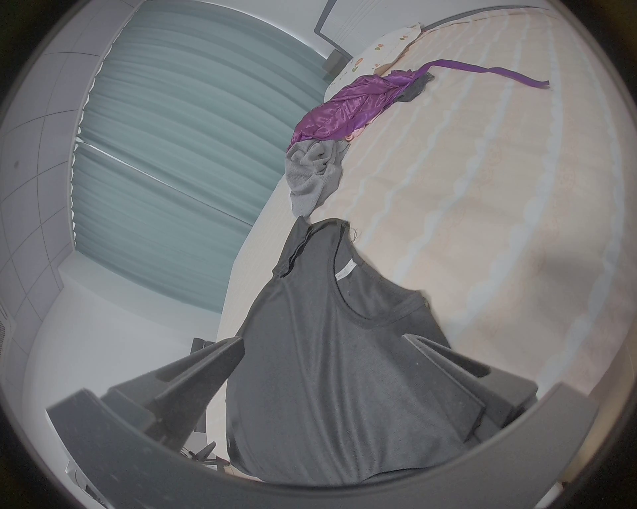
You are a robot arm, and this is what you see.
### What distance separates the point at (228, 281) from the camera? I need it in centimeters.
Depth: 205.1 centimeters.

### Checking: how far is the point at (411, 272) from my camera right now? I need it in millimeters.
That's 156 millimeters.

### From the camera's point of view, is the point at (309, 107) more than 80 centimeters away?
Yes

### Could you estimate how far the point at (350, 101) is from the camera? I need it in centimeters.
It's about 35.0 centimeters away.

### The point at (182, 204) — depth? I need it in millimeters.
I'd estimate 1392 millimeters.

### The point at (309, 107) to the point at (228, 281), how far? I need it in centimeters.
Straight line: 212.1 centimeters.

